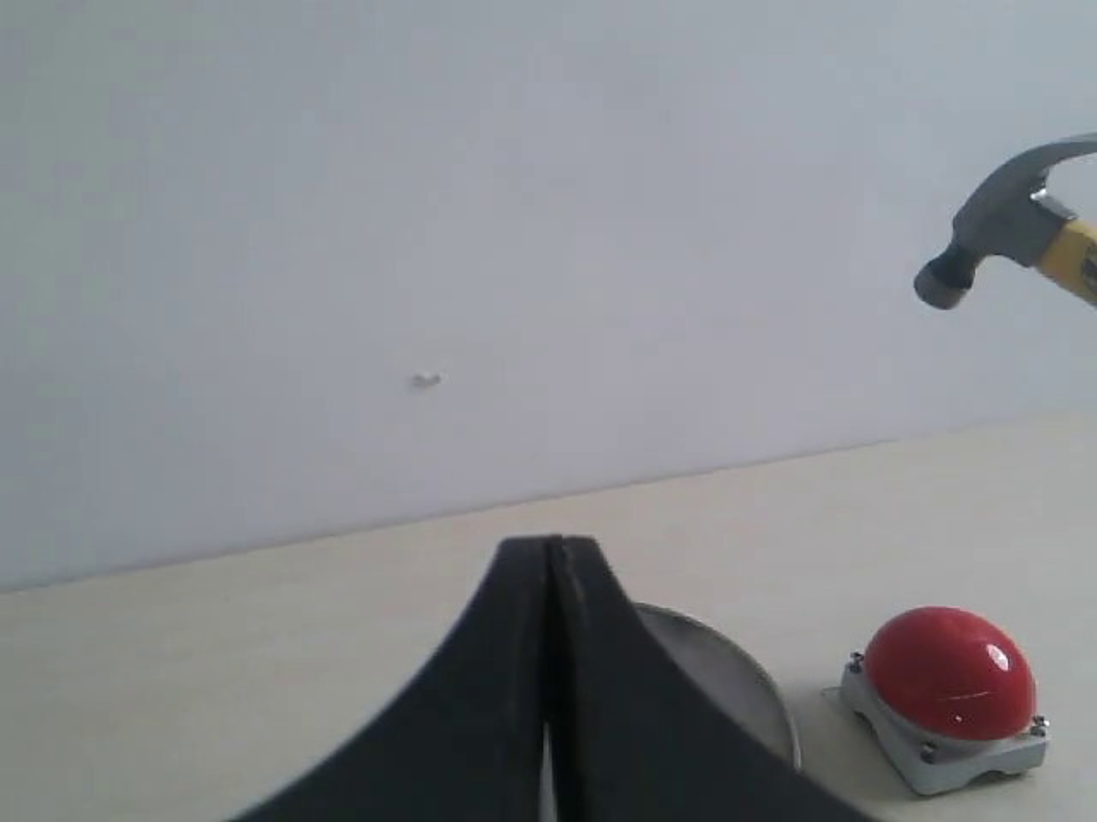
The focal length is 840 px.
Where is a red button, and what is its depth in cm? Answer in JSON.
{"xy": [943, 667], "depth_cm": 47.0}
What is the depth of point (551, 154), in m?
0.61
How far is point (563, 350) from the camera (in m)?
0.68
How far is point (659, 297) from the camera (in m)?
0.69
